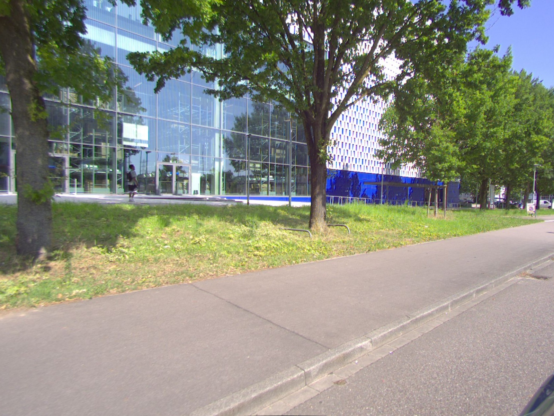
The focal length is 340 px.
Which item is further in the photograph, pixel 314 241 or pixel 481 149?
pixel 481 149

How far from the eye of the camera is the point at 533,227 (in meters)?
17.5

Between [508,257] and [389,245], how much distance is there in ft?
9.62

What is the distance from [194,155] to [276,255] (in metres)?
20.4

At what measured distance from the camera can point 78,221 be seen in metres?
9.42

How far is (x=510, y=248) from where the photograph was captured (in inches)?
403

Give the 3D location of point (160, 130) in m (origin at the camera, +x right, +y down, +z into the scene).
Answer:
(-8.18, -5.20, 24.32)

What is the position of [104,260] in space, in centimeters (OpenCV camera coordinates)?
(-319, 94, 648)

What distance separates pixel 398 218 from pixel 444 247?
19.9 ft

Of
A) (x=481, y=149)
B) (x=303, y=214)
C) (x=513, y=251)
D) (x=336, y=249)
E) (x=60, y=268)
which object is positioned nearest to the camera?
(x=60, y=268)

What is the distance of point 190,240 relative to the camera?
8.87 m

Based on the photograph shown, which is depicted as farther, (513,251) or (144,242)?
(513,251)

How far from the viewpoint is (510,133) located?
2428cm

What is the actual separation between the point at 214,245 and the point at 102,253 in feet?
8.07

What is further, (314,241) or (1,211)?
(314,241)

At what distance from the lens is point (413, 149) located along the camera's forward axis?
109 ft

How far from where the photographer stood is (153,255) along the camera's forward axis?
719 centimetres

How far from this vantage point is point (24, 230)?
6.08m

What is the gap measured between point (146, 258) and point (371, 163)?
130ft

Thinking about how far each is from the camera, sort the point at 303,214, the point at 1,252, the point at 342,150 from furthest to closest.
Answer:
the point at 342,150
the point at 303,214
the point at 1,252

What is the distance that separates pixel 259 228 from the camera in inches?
433

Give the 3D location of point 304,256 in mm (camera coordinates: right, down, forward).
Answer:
(596, 1013, 7516)

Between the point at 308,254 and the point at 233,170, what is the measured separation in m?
39.3
